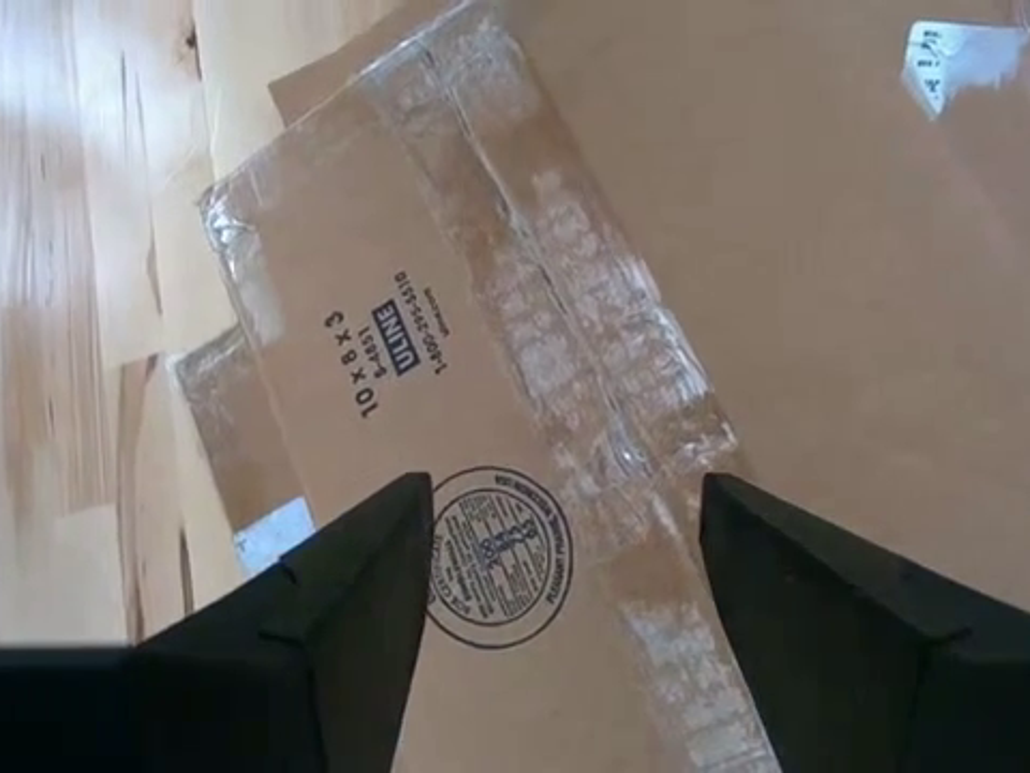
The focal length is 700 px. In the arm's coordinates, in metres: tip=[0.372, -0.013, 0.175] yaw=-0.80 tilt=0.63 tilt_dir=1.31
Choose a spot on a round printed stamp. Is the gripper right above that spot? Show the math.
Round printed stamp: at (481, 604)
Where the gripper would land: (692, 506)
Error right in the picture ~ -0.050 m
Error up in the picture ~ -0.029 m
Picture right, in the arm's axes = (cos(yaw), sin(yaw)) = (cos(-0.80), sin(-0.80)) = (0.697, -0.717)
Picture up, in the arm's axes = (-sin(yaw), cos(yaw)) = (0.717, 0.697)
Move = error right * picture right + error up * picture up = -0.050 * (0.697, -0.717) + (-0.029) * (0.717, 0.697) = (-0.056, 0.016) m
Goal = tip + move = (0.372, -0.013) + (-0.056, 0.016) = (0.316, 0.003) m
Length of the move = sqrt((-0.056)**2 + 0.016**2) = 0.058 m
Lined up (within 0.02 m)? 0.058 >= 0.02, so no
